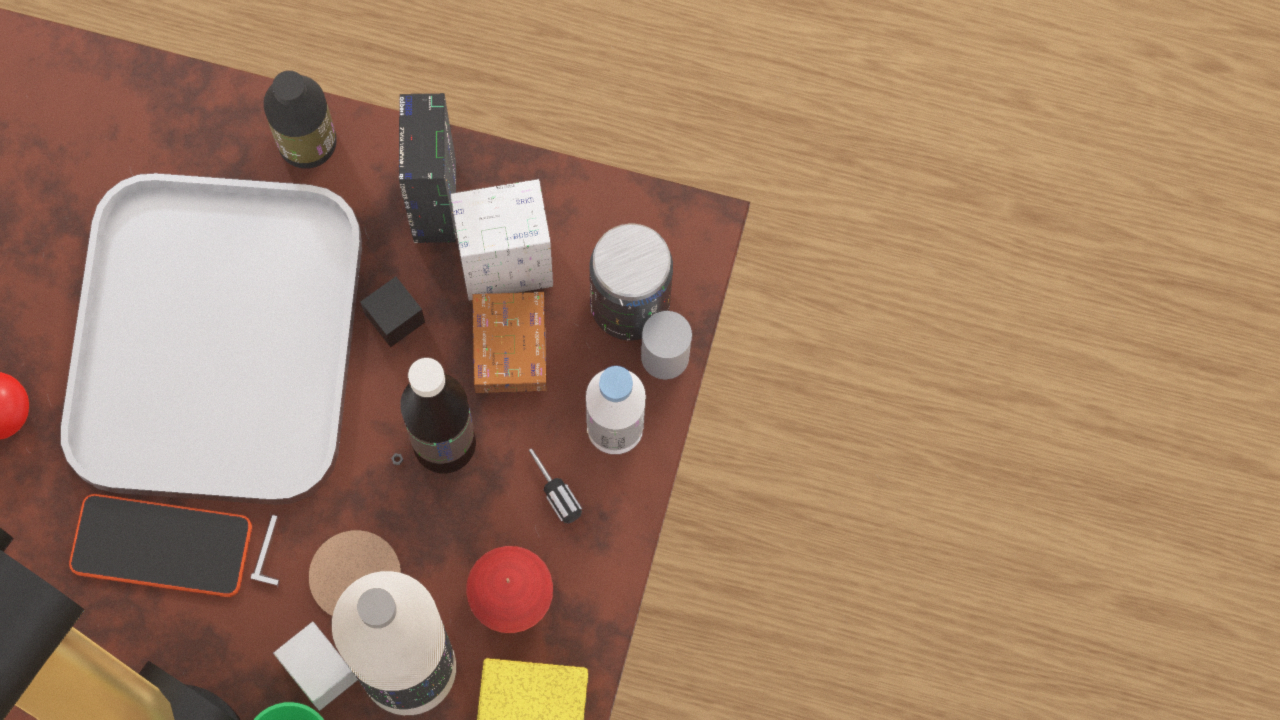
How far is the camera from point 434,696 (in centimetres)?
201.9

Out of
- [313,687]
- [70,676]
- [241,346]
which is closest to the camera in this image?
[70,676]

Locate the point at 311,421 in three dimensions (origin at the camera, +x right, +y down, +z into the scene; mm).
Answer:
(-313, 59, 2138)

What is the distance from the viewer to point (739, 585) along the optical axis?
2.931 metres

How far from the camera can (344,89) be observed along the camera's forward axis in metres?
3.123

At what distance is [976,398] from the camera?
9.873 ft

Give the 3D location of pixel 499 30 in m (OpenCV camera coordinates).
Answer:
(-0.197, -0.462, 3.152)

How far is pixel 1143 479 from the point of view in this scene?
9.780 feet

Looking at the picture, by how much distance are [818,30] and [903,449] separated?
616mm

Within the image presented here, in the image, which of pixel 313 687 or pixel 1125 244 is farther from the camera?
pixel 1125 244

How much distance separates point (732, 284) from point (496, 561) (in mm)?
1084

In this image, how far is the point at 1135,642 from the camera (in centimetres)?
291.8

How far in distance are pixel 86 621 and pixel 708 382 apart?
44.38 inches

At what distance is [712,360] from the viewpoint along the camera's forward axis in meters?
3.019

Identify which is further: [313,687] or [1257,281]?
[1257,281]

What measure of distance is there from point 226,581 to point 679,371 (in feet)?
1.537

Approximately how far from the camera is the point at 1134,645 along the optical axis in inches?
114.84

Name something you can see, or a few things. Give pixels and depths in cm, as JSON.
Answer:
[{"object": "block", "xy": [315, 666], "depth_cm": 202.2}, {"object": "screwdriver", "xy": [559, 496], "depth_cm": 210.2}]
